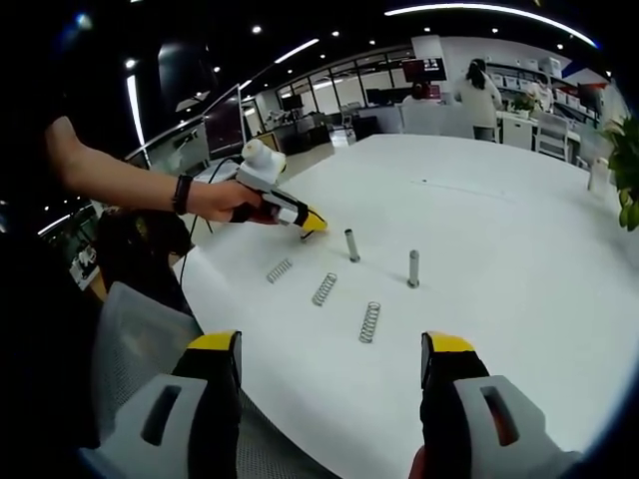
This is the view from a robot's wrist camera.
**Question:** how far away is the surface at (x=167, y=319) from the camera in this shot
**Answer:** 11 inches

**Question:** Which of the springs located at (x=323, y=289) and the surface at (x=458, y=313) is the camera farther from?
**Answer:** The springs located at (x=323, y=289)

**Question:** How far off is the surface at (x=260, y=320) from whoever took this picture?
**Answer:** 11 inches

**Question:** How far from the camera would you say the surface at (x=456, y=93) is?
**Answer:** 62 inches

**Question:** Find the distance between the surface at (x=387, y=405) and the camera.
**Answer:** 6 inches

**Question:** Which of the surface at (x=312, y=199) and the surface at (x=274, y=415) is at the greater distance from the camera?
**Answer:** The surface at (x=312, y=199)

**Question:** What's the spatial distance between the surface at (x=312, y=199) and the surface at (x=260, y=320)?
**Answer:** 15 inches

